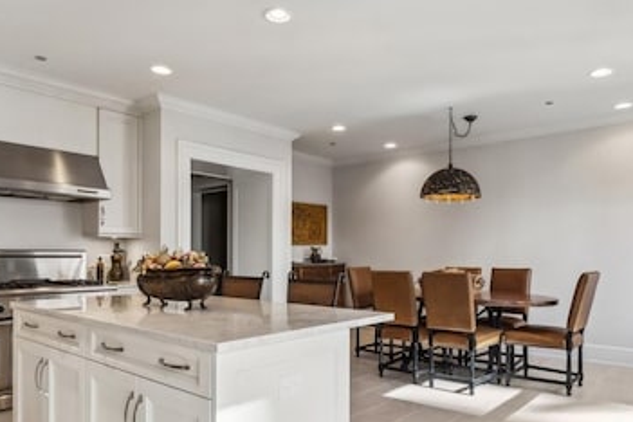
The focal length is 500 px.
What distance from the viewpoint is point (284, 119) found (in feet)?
18.3

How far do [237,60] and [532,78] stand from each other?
93.5 inches

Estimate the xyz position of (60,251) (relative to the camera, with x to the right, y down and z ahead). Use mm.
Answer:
(-2290, 388, 4611)

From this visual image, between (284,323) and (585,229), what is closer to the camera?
(284,323)

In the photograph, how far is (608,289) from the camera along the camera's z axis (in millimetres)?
5184

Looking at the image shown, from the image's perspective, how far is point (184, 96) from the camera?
189 inches

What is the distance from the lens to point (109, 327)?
1.92 metres

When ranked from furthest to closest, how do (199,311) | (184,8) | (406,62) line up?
(406,62) → (184,8) → (199,311)

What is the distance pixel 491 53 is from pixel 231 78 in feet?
6.67

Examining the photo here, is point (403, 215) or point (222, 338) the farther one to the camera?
point (403, 215)

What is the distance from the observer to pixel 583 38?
135 inches

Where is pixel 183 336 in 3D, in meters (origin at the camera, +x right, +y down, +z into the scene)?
(-0.42, 0.41, 1.59)

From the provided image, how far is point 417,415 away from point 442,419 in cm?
18

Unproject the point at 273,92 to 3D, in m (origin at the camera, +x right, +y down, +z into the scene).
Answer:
(-0.38, -1.03, 4.67)

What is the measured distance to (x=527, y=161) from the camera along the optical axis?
19.3ft

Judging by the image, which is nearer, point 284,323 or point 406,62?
point 284,323

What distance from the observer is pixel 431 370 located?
4.18 metres

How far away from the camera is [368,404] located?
3.71 metres

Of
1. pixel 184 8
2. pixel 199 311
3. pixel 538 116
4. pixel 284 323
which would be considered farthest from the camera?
pixel 538 116

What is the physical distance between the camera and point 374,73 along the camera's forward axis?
416 centimetres

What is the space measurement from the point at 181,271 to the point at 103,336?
1.40 ft

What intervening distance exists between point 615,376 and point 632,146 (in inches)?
92.4

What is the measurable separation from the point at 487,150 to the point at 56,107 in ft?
15.3
